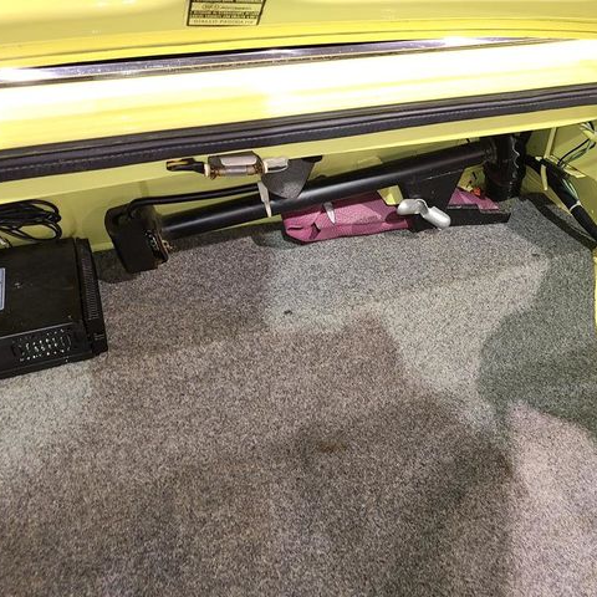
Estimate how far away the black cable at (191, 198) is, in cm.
86.0
